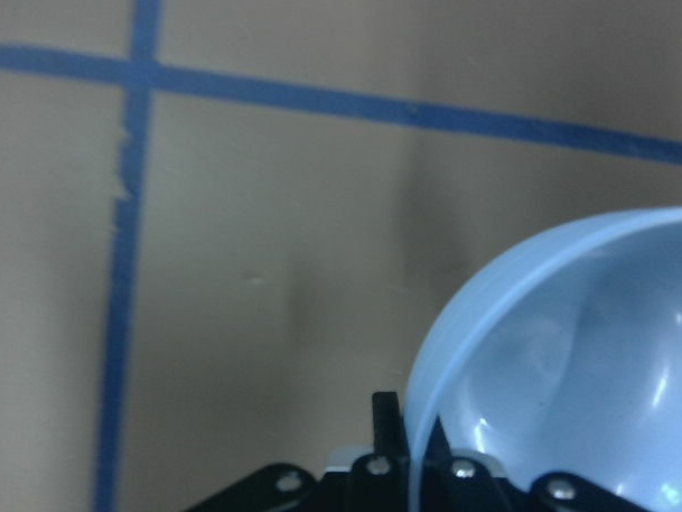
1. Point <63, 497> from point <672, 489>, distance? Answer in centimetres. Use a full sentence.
Measured point to point, point <63, 497> and point <672, 489> are 24cm apart.
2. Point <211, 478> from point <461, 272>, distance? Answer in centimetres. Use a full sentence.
Measured point to point, point <211, 478> and point <461, 272> are 14cm apart.
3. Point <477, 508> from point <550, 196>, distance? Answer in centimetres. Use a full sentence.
Measured point to point, point <477, 508> and point <550, 196> are 16cm apart.
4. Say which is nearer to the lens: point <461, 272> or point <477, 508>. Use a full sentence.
In this photo, of point <461, 272> and point <477, 508>, the one closer to the camera is point <477, 508>.
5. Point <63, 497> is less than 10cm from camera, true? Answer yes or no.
no
